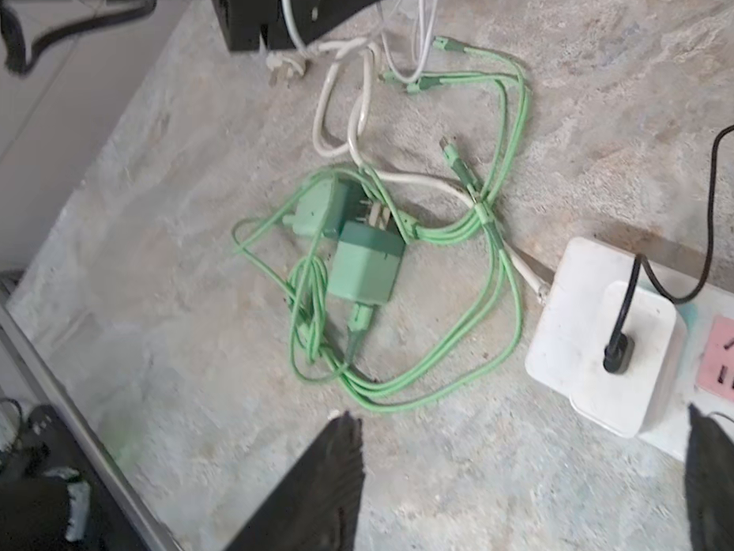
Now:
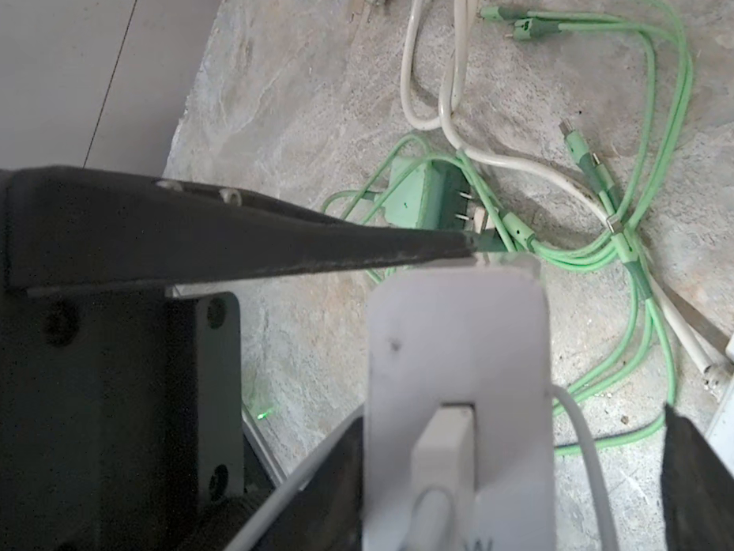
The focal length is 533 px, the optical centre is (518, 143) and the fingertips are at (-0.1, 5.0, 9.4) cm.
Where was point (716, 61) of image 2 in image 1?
[543, 95]
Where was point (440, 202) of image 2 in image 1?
[342, 210]
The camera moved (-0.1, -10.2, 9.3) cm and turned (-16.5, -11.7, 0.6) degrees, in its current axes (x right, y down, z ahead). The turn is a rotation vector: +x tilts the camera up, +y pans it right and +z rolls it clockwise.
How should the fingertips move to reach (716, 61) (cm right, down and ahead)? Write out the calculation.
Same point in image 1: (543, 95)
Lens distortion: small
Without the rotation = (543, 95) rotated by (16.5, 11.7, -0.6) degrees = (660, -74)
Parallax in y = -74 - 61 = -135 px
Pixels from centre = -74 - 143 = -217 px
Depth = (focal length × move down - pixels from centre × move ahead) / parallax = (533 × (-10.2) - (-217) × 9.3) / (-135) = (-5436.6 - (-2018.1)) / (-135) = -3418.5 / (-135) = 25.3 cm
Right of the camera ≈ 9.4 cm
Down from the camera ≈ -3.7 cm
Offset = (right, down, depth) - fingertips = (9.4, -3.7, 25.3) - (-0.1, 5.0, 9.4) = (9.5, -8.7, 15.9) cm
Would closing now pinch that exact spot? no
